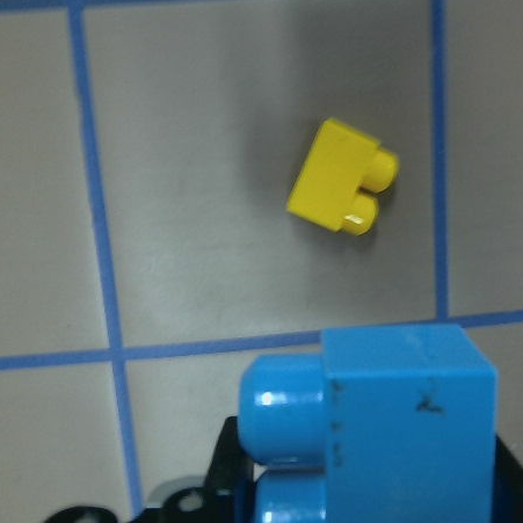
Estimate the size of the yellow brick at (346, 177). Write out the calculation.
Real size ≈ 6.5 cm
Edges: (324, 227), (366, 134)
Size in the image = √((366 − 324)² + (227 − 134)²) = 102 px
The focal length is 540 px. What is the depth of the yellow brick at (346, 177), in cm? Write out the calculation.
Depth = focal length × real size / size in the image = 540 × 6.5 / 102 = 34.4 cm
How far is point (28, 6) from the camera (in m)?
0.344
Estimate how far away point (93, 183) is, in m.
0.366
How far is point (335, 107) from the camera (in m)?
0.368
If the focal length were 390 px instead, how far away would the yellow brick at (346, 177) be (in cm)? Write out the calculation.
Depth = focal length × real size / size in the image = 390 × 6.5 / 102 = 24.9 cm
